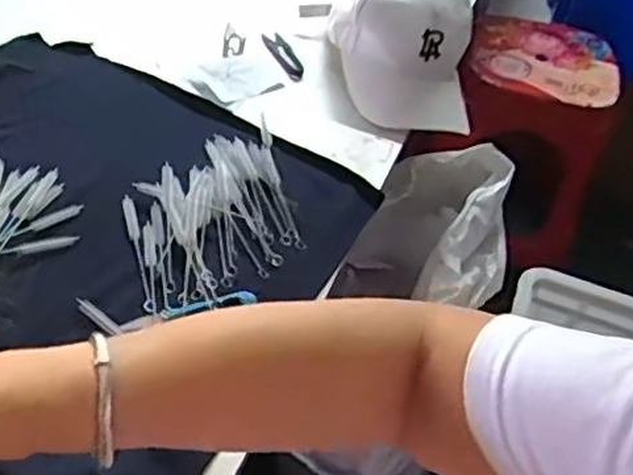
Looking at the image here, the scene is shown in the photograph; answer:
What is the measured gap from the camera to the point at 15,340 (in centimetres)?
56.7

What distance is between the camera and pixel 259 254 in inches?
26.26

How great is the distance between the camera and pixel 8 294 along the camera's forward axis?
59.2cm

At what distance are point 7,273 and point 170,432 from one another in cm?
33.4

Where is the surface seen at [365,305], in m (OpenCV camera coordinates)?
(0.024, 0.034, 0.381)

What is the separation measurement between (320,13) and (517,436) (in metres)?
0.702

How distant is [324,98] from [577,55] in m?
0.652

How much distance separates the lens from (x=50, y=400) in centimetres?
29.2

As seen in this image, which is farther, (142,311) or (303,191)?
(303,191)

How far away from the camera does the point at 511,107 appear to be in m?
1.243

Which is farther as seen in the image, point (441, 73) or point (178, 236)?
point (441, 73)

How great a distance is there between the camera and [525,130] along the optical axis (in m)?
1.289

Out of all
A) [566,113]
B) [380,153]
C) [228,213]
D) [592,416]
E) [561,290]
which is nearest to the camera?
[592,416]

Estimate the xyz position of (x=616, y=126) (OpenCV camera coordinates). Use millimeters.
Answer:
(513, -192, 1347)

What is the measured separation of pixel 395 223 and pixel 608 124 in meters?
0.480

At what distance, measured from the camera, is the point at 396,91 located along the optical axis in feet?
2.867

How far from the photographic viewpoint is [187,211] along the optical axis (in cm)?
68.1

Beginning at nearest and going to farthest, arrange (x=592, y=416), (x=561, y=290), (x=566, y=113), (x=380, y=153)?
1. (x=592, y=416)
2. (x=380, y=153)
3. (x=561, y=290)
4. (x=566, y=113)

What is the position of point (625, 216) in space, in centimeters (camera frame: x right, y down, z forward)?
(61.4, -4.4, 157.3)

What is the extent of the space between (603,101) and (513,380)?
41.26 inches

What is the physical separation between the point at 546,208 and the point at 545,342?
118.2 cm

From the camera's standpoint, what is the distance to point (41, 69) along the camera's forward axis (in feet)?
2.529
